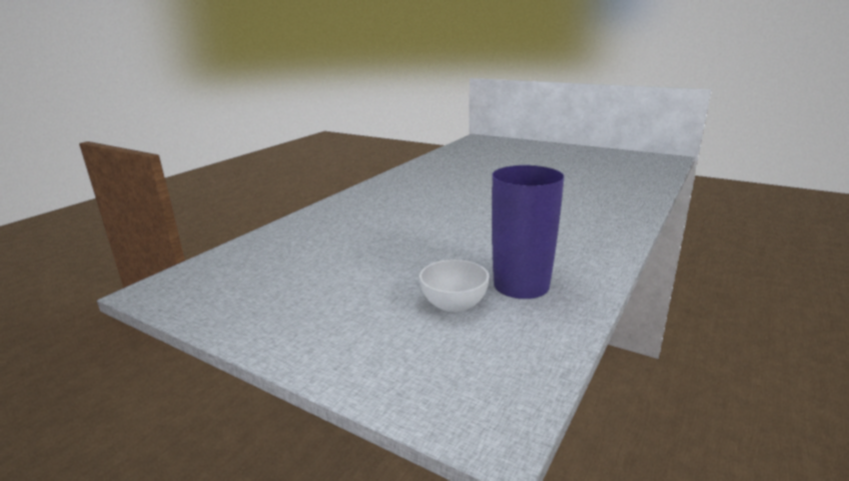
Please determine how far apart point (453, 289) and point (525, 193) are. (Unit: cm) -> 26.3 cm.
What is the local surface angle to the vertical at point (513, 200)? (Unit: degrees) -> 1 degree.
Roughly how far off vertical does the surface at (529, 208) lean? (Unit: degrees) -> 1 degree.
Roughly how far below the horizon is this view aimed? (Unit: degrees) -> 24 degrees.
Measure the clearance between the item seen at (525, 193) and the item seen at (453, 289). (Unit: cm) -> 2.9 cm.
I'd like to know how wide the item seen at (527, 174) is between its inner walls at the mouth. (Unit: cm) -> 13.6 cm.
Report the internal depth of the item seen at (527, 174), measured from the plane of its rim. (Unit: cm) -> 24.0 cm.
